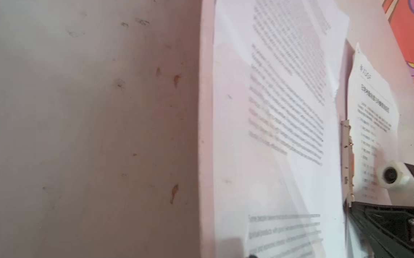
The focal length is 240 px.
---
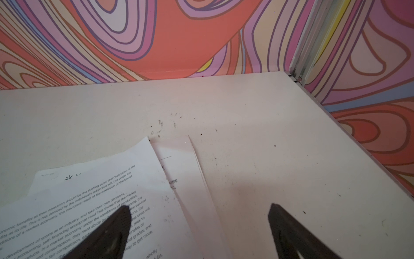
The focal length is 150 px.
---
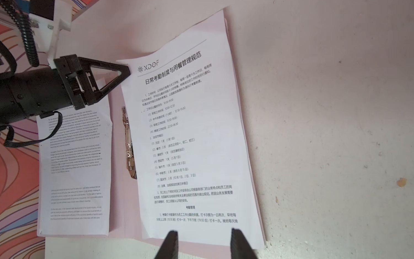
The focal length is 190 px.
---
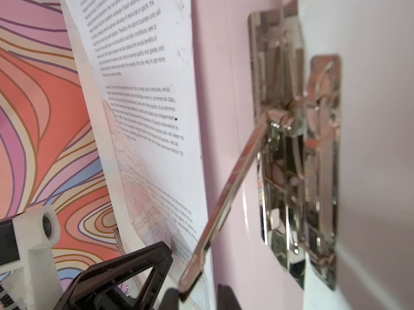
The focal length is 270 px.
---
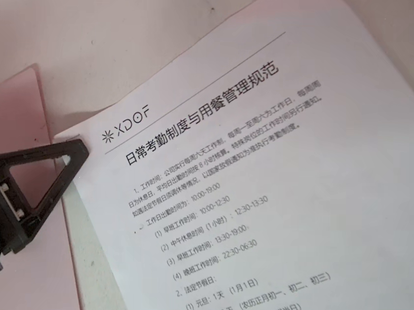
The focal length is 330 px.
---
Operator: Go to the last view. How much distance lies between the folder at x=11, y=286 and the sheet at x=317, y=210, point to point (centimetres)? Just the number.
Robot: 25.6
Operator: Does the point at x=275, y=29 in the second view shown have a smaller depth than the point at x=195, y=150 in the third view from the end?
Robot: Nope.
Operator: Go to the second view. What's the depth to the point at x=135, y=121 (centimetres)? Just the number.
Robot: 26.5
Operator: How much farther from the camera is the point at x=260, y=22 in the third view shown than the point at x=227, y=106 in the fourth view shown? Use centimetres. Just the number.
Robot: 12.7
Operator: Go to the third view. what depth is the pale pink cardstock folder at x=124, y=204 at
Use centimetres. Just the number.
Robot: 36.6
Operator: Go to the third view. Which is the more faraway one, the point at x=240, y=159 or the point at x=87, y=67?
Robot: point at x=87, y=67
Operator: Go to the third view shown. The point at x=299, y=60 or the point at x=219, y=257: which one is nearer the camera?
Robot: point at x=299, y=60
